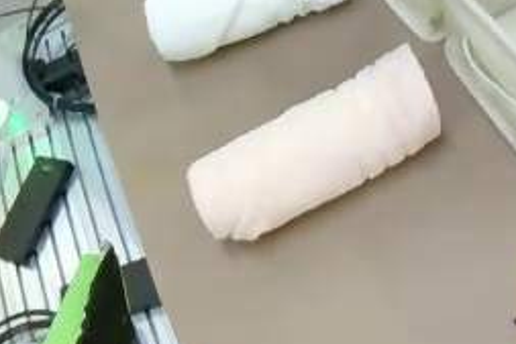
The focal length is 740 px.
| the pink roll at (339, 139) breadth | 8 centimeters |
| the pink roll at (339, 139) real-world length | 21 centimeters |
